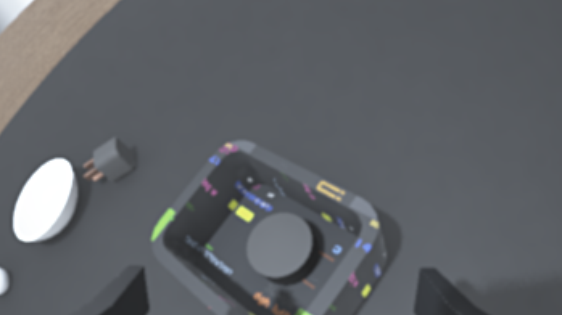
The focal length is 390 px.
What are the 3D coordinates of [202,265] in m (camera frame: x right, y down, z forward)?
(-0.051, 0.070, 0.241)

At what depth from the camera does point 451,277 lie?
18.8cm

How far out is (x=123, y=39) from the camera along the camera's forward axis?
47.6 centimetres

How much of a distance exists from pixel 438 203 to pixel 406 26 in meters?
0.168

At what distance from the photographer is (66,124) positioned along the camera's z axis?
0.410 metres

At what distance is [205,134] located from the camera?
31.2cm

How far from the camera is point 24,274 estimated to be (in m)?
0.302

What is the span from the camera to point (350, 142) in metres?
0.260

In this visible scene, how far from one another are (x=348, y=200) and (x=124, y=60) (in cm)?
36.5

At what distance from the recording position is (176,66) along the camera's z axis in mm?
385

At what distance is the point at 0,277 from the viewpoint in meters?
0.290

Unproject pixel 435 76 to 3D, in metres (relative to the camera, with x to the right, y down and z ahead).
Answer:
(0.113, -0.062, 0.267)
